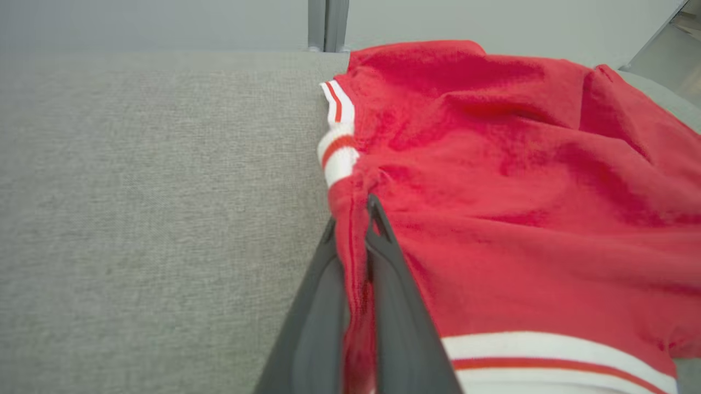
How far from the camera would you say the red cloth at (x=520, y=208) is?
14.5 cm
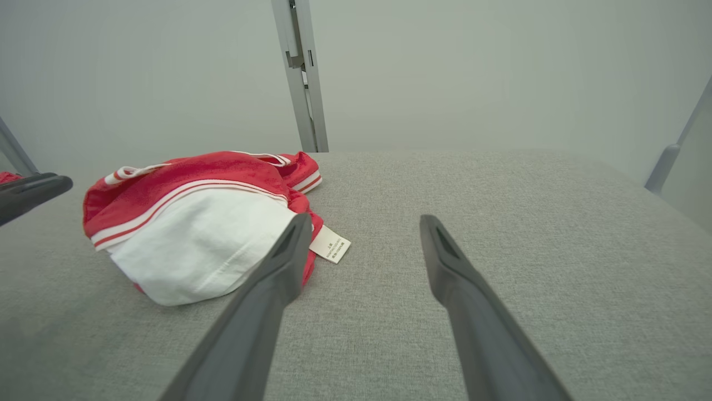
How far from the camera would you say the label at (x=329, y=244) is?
25.7 cm
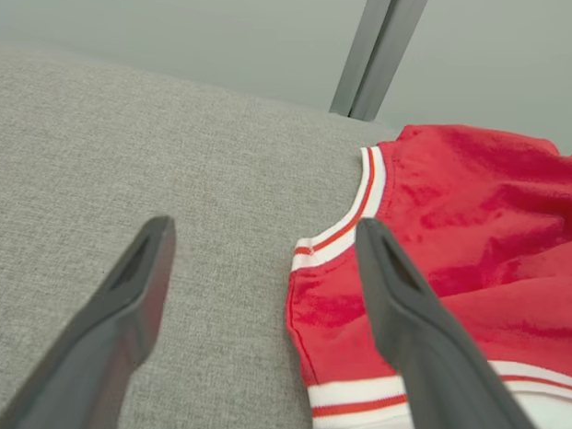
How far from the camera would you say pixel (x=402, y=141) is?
32.7 cm
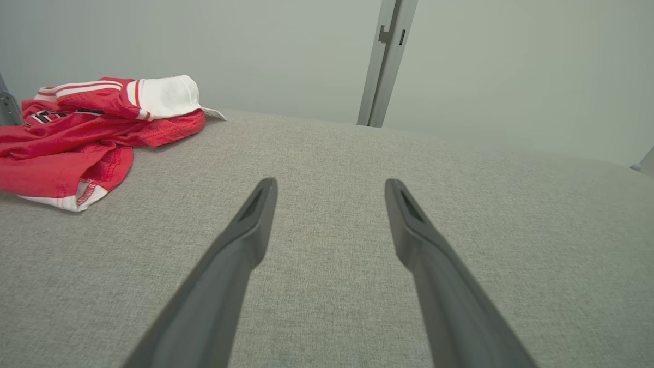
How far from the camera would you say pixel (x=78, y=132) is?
26.5 cm
